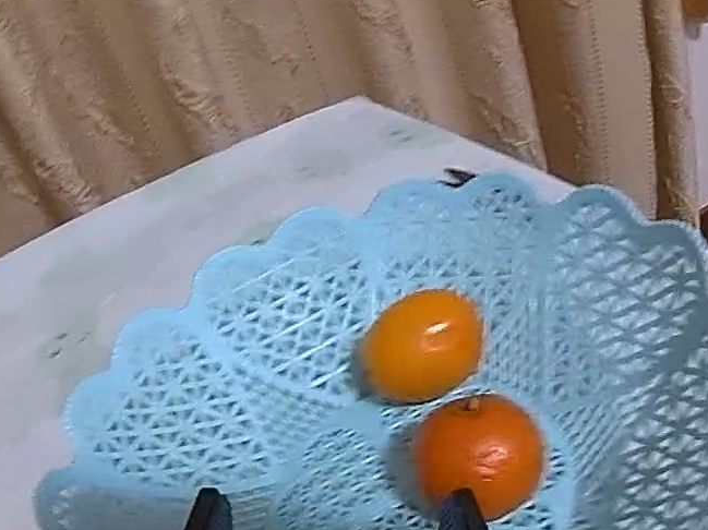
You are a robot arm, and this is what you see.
The small mandarin @ (480, 456) — how wide is it in reality? Measure in mm. A rough figure will do. Leave out the unit.
38
distance from the kumquat @ (422, 344) to the small mandarin @ (480, 456)? Measure in mm. A rough figure will do. Leave out the unit.
58
Say the depth of the light blue lattice basket @ (644, 325). Measure in mm. A rough figure will do. Leave out the unit.
198
How far does the camera sit from the small mandarin @ (480, 456)? Measure in mm. A rough figure will do. Leave out the unit.
176
